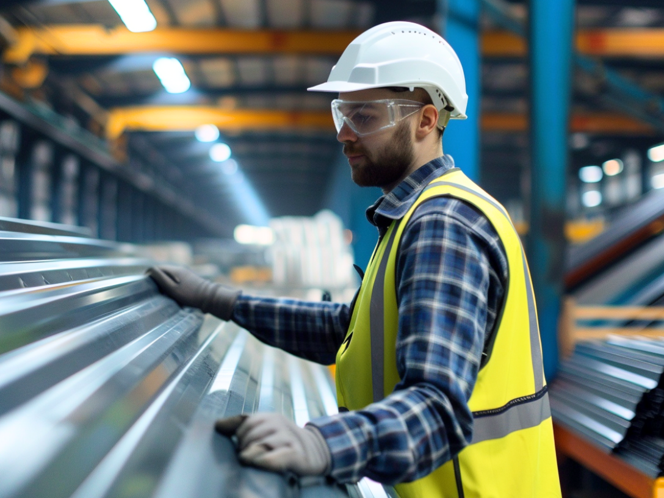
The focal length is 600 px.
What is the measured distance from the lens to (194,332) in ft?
5.85

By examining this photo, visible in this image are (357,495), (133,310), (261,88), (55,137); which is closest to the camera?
(357,495)

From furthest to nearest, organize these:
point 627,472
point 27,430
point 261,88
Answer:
point 261,88
point 627,472
point 27,430

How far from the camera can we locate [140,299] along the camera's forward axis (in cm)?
173

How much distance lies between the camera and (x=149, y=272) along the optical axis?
2024mm

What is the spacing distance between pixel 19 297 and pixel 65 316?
0.35 feet

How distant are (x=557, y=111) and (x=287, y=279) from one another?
350 centimetres

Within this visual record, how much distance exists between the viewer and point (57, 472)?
2.42 ft

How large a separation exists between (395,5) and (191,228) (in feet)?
53.7

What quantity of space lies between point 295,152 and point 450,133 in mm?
13928

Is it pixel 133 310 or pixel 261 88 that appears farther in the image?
pixel 261 88

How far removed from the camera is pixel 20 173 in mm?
7993

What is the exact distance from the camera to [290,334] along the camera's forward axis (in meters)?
1.87

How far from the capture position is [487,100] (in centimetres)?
1245

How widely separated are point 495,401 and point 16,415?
888 millimetres

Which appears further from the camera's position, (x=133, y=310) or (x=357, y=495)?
(x=133, y=310)

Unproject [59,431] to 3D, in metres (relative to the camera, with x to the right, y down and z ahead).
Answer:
(-0.37, 0.25, 0.81)

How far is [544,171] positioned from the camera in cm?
447

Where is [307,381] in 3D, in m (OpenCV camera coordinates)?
(-0.10, 0.52, 2.38)

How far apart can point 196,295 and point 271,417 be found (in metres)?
1.00

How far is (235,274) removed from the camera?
32.6 ft

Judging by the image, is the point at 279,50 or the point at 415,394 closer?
the point at 415,394

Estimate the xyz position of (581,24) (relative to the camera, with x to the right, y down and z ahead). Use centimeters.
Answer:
(366, -331, 911)
